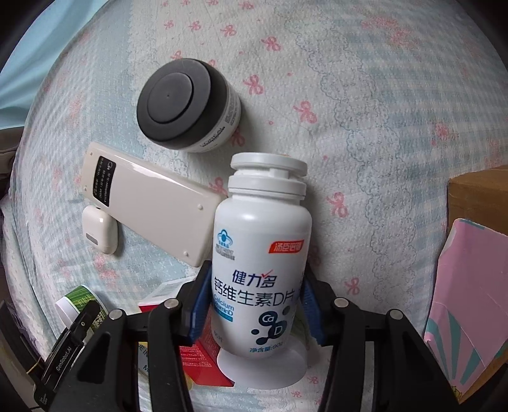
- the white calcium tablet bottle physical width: 4.2 cm.
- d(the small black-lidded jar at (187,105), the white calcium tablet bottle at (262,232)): 6.3 cm.
